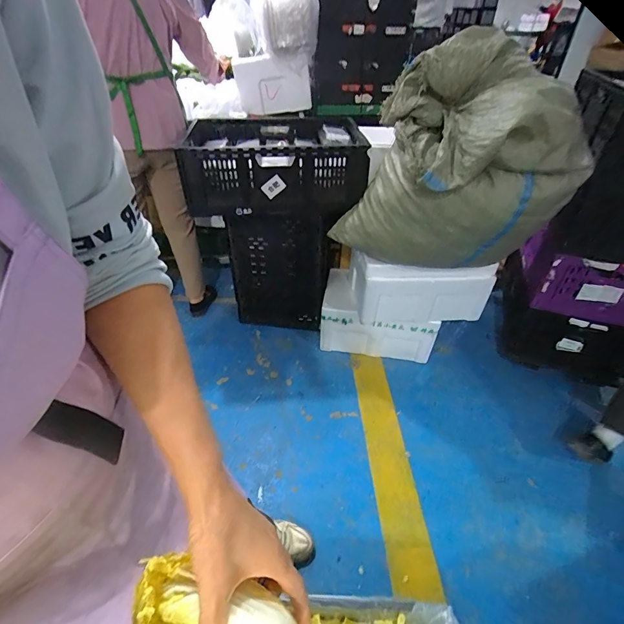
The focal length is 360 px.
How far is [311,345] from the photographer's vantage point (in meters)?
1.529

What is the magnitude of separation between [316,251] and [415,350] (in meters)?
0.570

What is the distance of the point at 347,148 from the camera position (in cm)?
111.2

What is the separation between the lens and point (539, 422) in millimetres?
1301

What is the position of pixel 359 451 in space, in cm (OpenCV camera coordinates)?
(16.0, 47.2, 121.5)

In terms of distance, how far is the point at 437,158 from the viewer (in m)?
0.880

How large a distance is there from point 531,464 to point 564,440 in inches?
6.45

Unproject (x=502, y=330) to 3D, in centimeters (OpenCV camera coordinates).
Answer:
(78.7, 7.6, 148.4)

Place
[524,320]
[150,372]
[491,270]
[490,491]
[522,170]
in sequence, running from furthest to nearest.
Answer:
[524,320] > [491,270] > [490,491] > [522,170] > [150,372]

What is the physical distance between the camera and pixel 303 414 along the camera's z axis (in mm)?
1325

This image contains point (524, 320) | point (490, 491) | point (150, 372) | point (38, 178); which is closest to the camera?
point (38, 178)

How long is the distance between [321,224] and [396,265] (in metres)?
0.300

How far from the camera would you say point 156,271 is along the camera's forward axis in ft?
1.046

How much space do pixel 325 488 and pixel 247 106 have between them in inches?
59.18

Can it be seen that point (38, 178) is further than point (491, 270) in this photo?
No

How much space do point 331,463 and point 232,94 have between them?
1451 mm

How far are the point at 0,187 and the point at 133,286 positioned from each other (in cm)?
14.3

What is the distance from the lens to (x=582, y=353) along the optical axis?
1308 mm

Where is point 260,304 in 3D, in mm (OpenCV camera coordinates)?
(-243, -35, 1701)

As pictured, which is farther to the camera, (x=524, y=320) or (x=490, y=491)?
(x=524, y=320)

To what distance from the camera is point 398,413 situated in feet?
4.411

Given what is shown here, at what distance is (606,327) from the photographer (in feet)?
4.010

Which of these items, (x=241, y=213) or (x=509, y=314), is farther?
(x=509, y=314)
